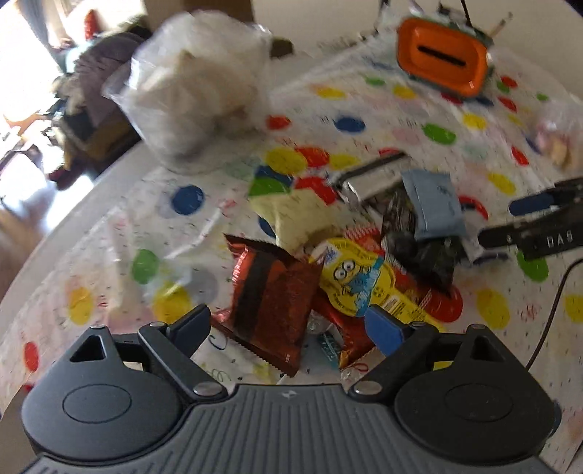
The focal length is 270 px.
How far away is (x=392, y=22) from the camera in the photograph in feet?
1.460

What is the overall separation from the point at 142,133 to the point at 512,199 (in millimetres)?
494

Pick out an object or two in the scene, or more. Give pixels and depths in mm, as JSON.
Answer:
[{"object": "white bag", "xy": [193, 98], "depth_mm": 253}, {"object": "yellow cartoon packet", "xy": [356, 280], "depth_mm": 199}, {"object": "light blue packet", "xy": [433, 204], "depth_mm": 235}, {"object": "dotted tablecloth", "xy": [109, 226], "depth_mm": 310}, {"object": "pale yellow packet", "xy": [295, 214], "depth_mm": 228}, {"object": "brown packet", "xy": [269, 291], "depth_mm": 184}]

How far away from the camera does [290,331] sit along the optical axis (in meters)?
0.194

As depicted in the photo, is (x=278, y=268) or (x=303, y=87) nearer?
(x=278, y=268)

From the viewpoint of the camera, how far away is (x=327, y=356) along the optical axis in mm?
206

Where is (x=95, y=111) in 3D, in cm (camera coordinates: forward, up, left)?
(113.7, 75.5, 110.3)

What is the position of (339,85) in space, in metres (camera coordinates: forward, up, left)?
(0.432, 0.286, -0.092)

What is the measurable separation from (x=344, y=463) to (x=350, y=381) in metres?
0.176

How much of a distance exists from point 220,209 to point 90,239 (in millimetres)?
198

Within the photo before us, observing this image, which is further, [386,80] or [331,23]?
[331,23]

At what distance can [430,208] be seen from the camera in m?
0.233

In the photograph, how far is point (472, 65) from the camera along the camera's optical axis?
322 millimetres

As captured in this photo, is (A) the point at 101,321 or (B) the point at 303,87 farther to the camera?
(B) the point at 303,87

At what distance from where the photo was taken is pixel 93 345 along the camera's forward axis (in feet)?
0.244

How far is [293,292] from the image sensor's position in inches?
7.40

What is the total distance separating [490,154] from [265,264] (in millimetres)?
370

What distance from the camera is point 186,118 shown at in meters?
0.290
